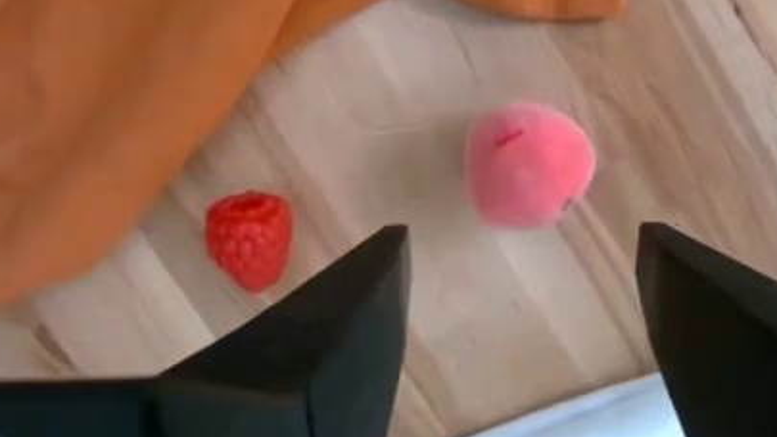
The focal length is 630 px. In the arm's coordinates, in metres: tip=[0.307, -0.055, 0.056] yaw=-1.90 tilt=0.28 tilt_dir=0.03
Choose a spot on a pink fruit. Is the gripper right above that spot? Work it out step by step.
Pink fruit: at (530, 158)
Going straight down, the gripper lands at: (535, 206)
Gap right in the image ~ -0.002 m
Gap up in the image ~ 0.011 m
Image right, in the arm's axes = (cos(yaw), sin(yaw)) = (cos(-1.90), sin(-1.90)) = (-0.323, -0.946)
Image up, in the arm's axes = (-sin(yaw), cos(yaw)) = (0.946, -0.323)
Move = gap right * image right + gap up * image up = -0.002 * (-0.323, -0.946) + 0.011 * (0.946, -0.323) = (0.011, -0.002) m
Target = tip + move = (0.307, -0.055) + (0.011, -0.002) = (0.318, -0.057) m
Length of the move = sqrt(0.011**2 + (-0.002)**2) = 0.011 m
Lined up (within 0.02 m)? 0.011 < 0.02, so yes
